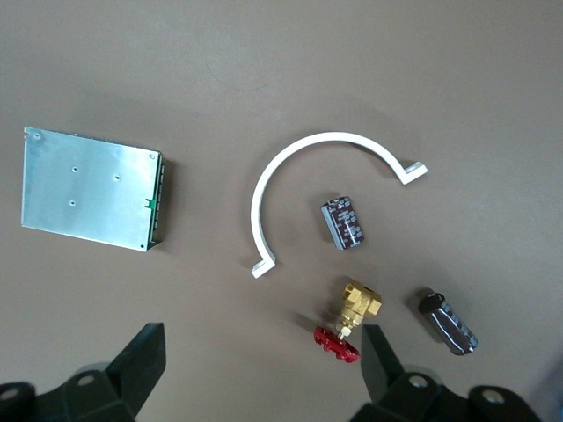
Imagine arms parked at each side of the frame. Which arm, left or right, would need to stretch less to reach the electrolytic capacitor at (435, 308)?
(1) right
(2) left
1
After the wrist spins the camera 360 degrees about its viewing axis, where does the electrolytic capacitor appear, left or right?
(1) left
(2) right
2
